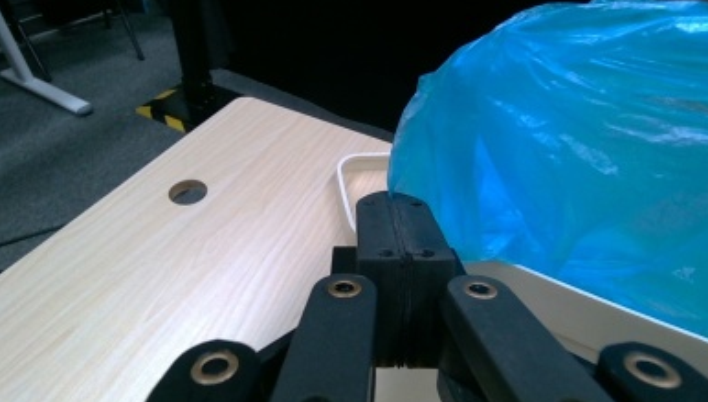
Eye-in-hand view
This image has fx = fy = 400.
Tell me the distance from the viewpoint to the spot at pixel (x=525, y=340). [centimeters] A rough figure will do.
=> 6 centimeters
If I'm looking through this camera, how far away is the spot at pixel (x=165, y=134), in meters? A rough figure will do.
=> 1.61 meters
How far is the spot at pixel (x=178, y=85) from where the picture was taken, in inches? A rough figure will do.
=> 73 inches
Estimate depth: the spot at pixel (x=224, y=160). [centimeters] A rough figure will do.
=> 59 centimeters
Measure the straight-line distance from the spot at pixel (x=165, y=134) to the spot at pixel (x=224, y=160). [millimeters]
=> 1188 millimeters
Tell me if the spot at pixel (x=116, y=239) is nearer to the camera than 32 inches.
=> Yes
